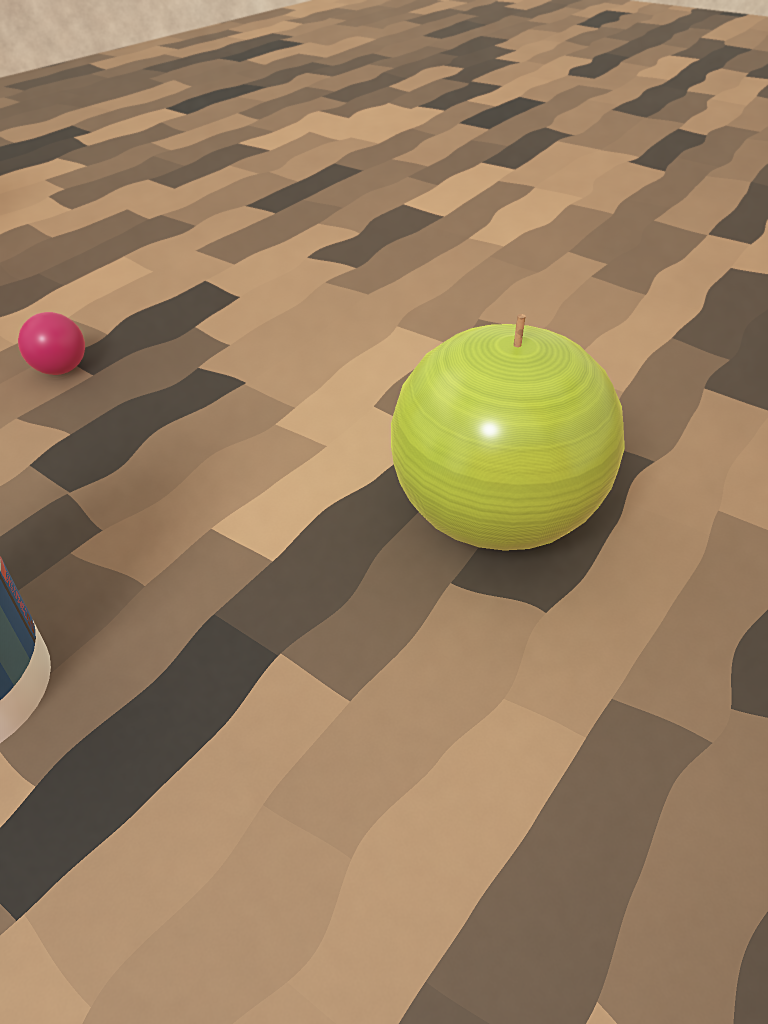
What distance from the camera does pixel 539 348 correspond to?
236mm

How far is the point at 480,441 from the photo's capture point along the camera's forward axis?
0.740 feet

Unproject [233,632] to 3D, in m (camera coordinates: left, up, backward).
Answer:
(0.049, -0.040, -0.247)

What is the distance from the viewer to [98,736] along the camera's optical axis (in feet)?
0.721

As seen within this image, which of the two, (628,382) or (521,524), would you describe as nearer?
(521,524)

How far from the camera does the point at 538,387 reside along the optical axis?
0.742 feet

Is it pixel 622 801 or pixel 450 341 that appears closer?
pixel 622 801

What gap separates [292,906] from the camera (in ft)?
0.610

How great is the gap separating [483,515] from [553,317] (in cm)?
20.0

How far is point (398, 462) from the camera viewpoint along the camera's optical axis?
0.253 m

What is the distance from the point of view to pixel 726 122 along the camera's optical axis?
633mm

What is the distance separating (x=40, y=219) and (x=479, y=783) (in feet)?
1.512

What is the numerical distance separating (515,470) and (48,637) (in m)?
0.159

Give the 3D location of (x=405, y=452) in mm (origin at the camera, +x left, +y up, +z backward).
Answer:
(-7, 19, -245)

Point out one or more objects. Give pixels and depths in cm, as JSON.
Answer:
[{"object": "ball", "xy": [51, 343], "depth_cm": 33.8}]

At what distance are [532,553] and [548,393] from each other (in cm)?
6.9

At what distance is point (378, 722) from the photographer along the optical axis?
223mm
